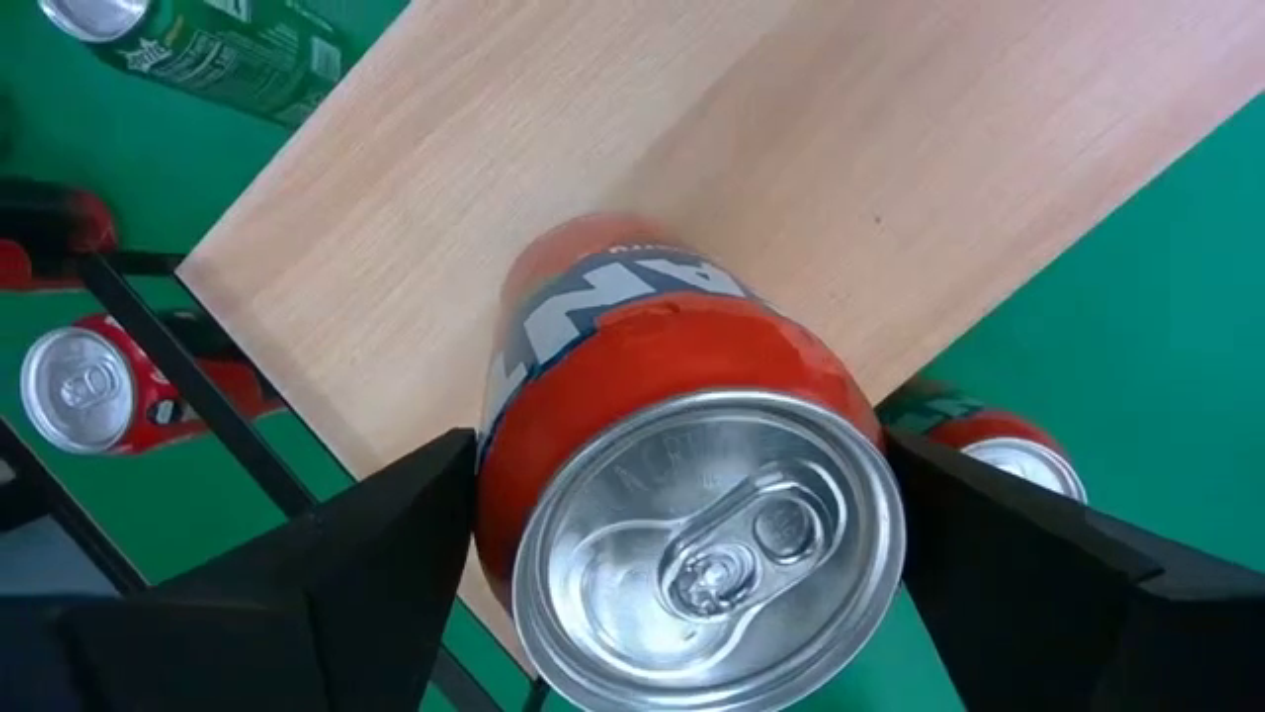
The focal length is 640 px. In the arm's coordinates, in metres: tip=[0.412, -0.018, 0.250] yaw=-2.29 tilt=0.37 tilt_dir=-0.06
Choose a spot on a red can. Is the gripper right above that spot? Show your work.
Red can: at (103, 402)
Spot straight below the gripper: (690, 460)
Gap right in the picture ≈ -0.265 m
Gap up in the picture ≈ -0.015 m, after correcting for the viewing angle (in raw pixels, the point is above the landing spot)
Picture right, in the arm's axes = (cos(yaw), sin(yaw)) = (cos(-2.29), sin(-2.29)) = (-0.659, -0.752)
Picture up, in the arm's axes = (-sin(yaw), cos(yaw)) = (0.752, -0.659)
Move = gap right × picture right + gap up × picture up = -0.265 × (-0.659, -0.752) + (-0.015) × (0.752, -0.659) = (0.163, 0.209) m
Target = tip + move = (0.412, -0.018) + (0.163, 0.209) = (0.575, 0.191) m
Length of the move = √(0.163² + 0.209²) = 0.265 m
Lined up (within 0.02 m)? 0.265 ≥ 0.02, so no
